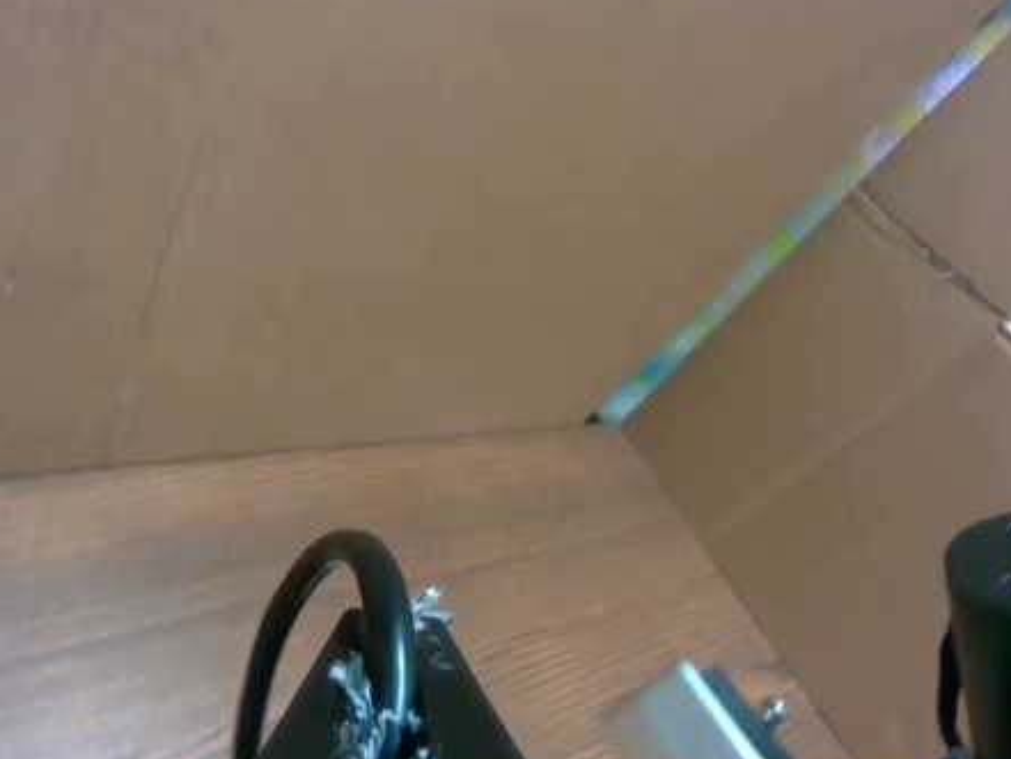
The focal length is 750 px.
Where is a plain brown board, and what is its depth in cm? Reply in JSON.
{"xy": [856, 319], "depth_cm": 84.2}
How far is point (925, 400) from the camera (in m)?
0.79
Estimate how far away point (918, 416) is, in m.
0.79
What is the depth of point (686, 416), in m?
1.03
